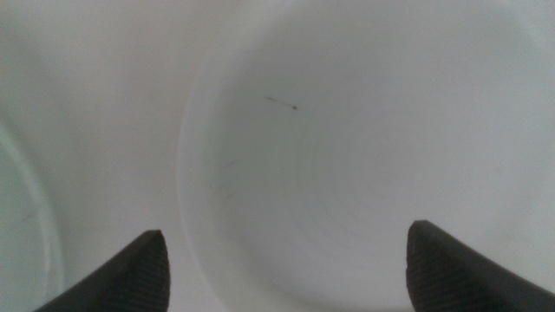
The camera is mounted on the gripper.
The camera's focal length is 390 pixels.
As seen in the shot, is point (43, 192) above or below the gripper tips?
above
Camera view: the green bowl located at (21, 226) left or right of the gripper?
left
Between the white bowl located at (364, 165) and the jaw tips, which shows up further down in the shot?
the jaw tips
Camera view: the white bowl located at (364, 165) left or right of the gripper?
right
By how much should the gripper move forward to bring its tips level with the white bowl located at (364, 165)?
2.4in
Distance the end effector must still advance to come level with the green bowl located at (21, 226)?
1.5in
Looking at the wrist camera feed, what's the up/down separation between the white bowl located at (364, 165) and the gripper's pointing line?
up 0.1in
